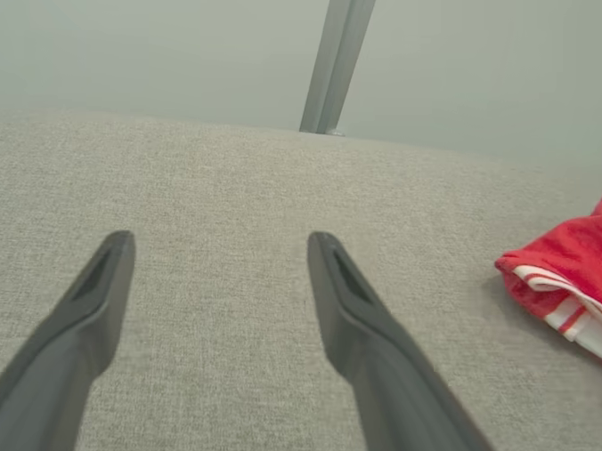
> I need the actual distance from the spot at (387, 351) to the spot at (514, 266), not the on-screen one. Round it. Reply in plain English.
The spot at (514, 266) lies at a distance from the spot at (387, 351) of about 8 inches.
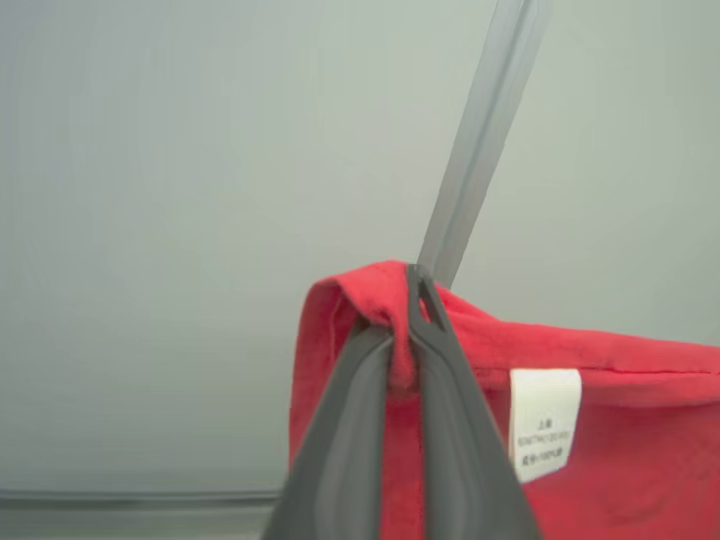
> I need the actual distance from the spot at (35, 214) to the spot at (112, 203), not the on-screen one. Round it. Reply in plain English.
The spot at (112, 203) lies at a distance from the spot at (35, 214) of about 3 inches.
